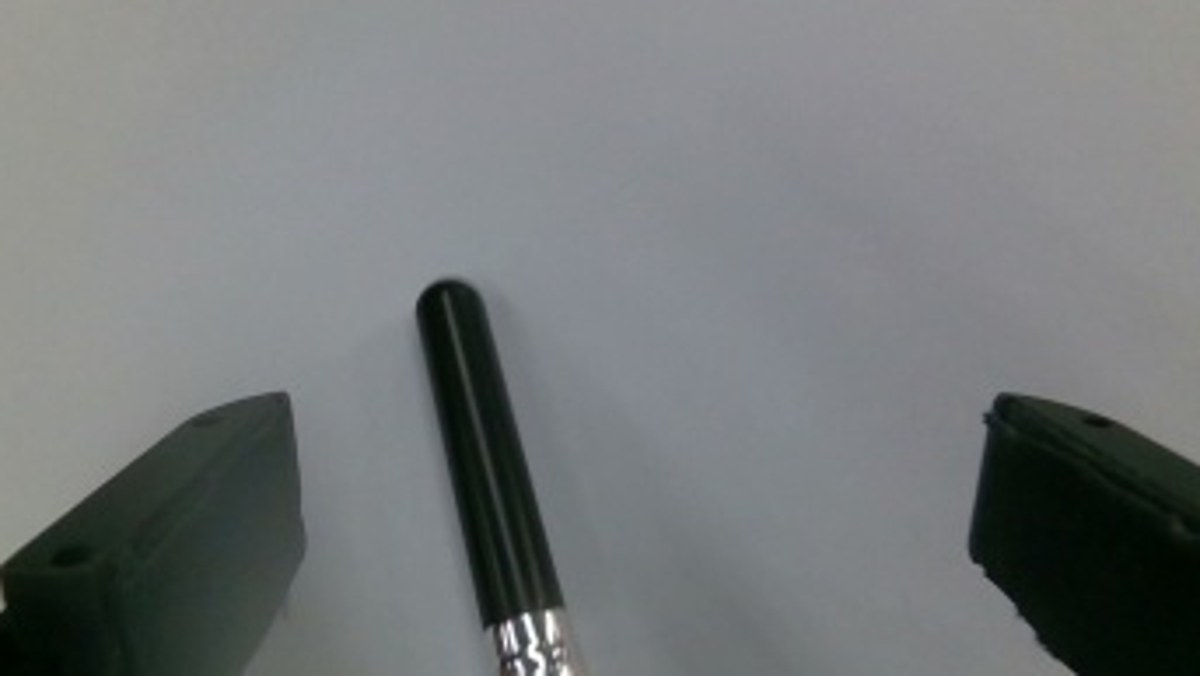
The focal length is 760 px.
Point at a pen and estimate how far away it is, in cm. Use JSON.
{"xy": [523, 604], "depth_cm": 14.4}
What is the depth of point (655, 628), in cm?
15.7
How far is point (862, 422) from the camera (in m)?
0.175
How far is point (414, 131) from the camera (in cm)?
21.1
